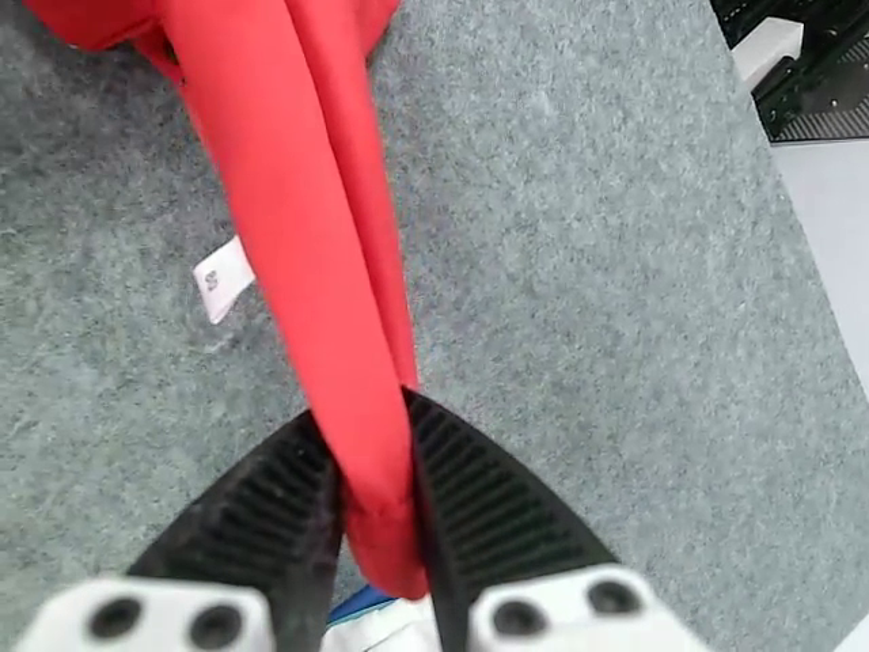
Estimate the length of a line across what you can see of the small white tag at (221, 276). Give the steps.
Real size ≈ 2.0 cm
Endpoints: (207, 257), (237, 297)
Size in the image = √((237 − 207)² + (297 − 257)²) = 50 px
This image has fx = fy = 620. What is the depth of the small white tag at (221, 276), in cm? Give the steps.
Depth = focal length × real size / size in the image = 620 × 2.0 / 50 = 24.8 cm
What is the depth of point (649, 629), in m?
0.07
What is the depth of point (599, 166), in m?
0.31
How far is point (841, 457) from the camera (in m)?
0.43
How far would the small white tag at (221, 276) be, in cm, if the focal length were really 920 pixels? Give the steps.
Depth = focal length × real size / size in the image = 920 × 2.0 / 50 = 36.8 cm
